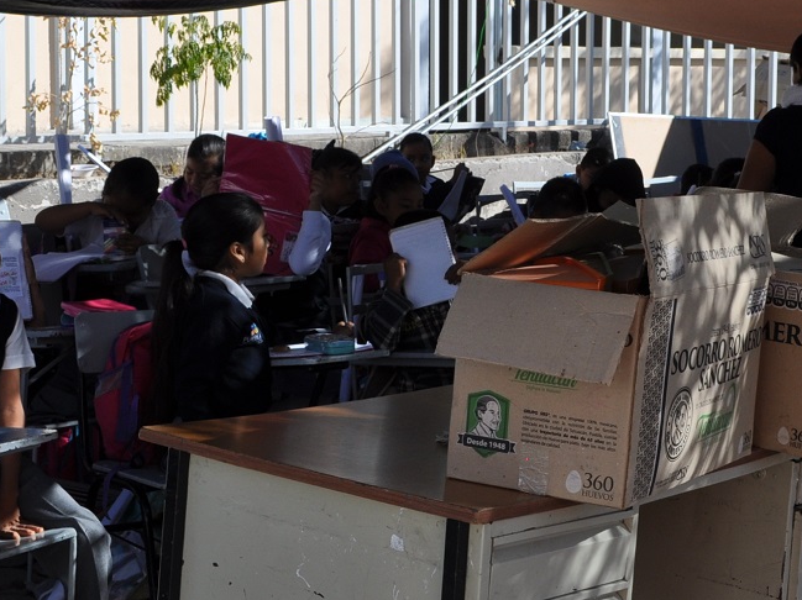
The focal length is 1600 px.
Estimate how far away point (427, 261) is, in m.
5.445
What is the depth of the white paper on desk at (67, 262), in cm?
602.3
